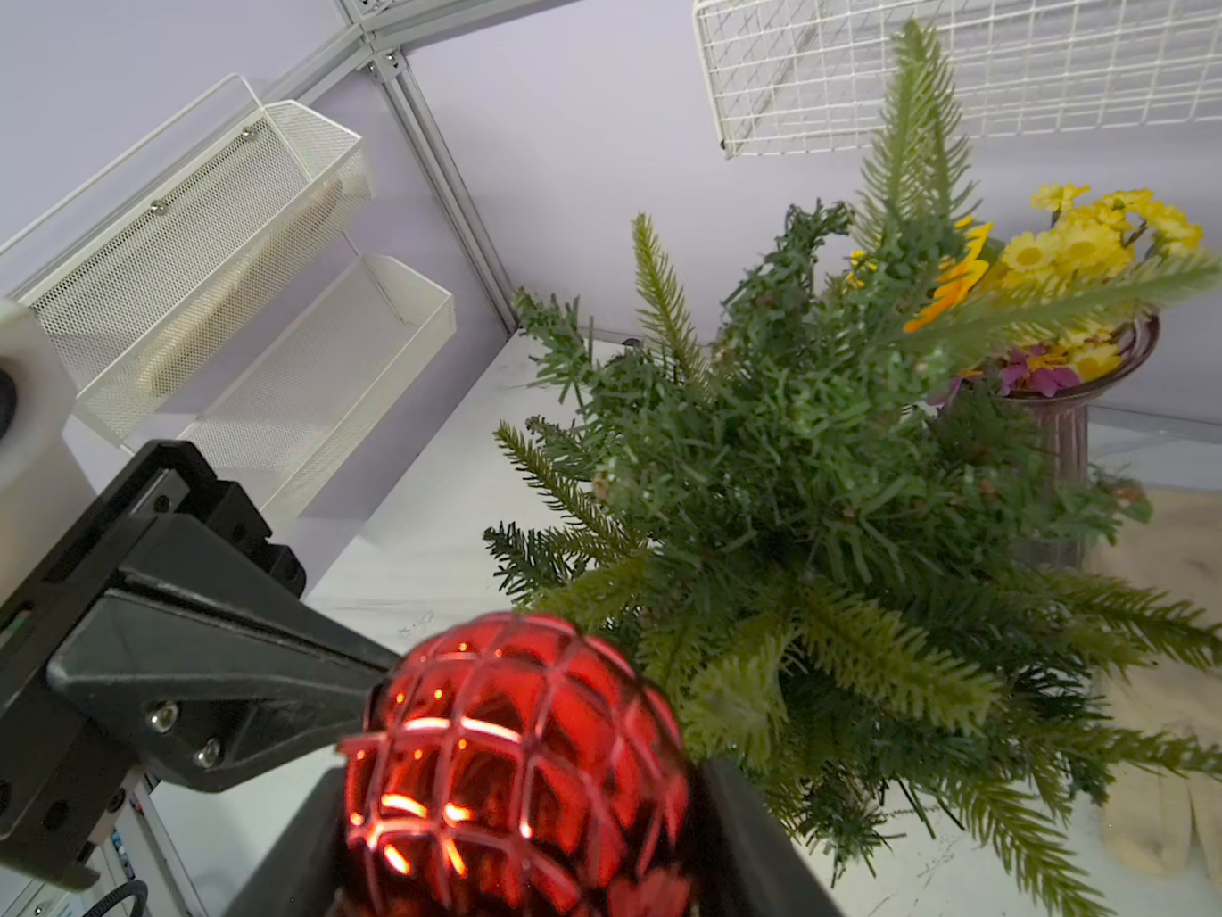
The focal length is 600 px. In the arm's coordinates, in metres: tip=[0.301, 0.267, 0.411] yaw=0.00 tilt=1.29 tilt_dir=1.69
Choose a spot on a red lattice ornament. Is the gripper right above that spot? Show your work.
Red lattice ornament: pixel (518, 885)
Where the gripper would land: (526, 800)
Gap right in the image ≈ 0.005 m
Gap up in the image ≈ -0.013 m
Image right, in the arm's axes = (cos(yaw), sin(yaw)) = (cos(0.00), sin(0.00)) = (1.000, 0.000)
Image up, in the arm's axes = (-sin(yaw), cos(yaw)) = (0.000, 1.000)
Move = gap right × image right + gap up × image up = 0.005 × (1.000, 0.000) + (-0.013) × (0.000, 1.000) = (0.005, -0.013) m
Goal = tip + move = (0.301, 0.267) + (0.005, -0.013) = (0.306, 0.254) m
Distance to move = √(0.005² + (-0.013)²) = 0.014 m
Lined up (within 0.02 m)? 0.014 < 0.02, so yes
